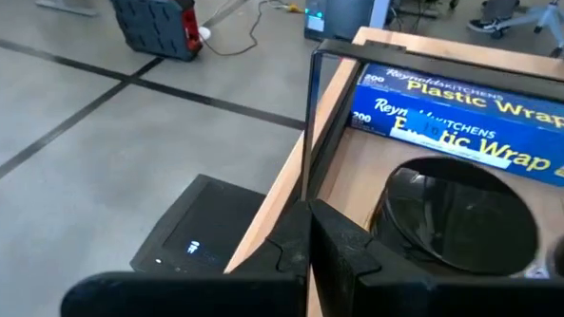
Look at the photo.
Depth reading at point (187,57)? Answer in centimetres. Don't use digits.
One hundred ninety-six centimetres.

What's the extra depth of point (147,45) beyond point (262,156)? Answer in centimetres. Don't use digits.
Fifty-seven centimetres.

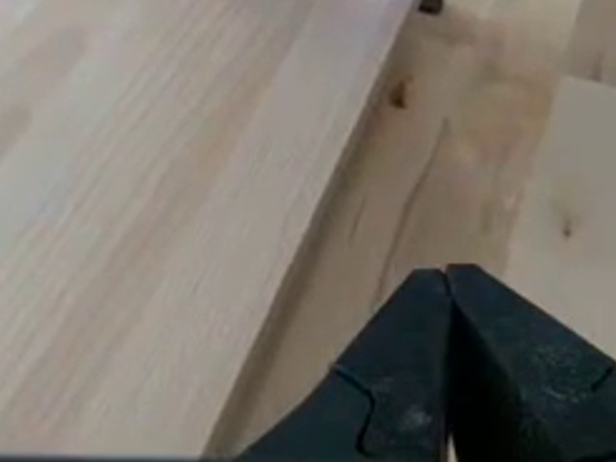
Depth reading at point (109,219)? Answer in centimetres. Don't use digits.
Thirty-one centimetres.

What's the extra depth of point (348,121) beyond point (504,410)? Answer in centimetres. Don't use digits.
Twenty-five centimetres.

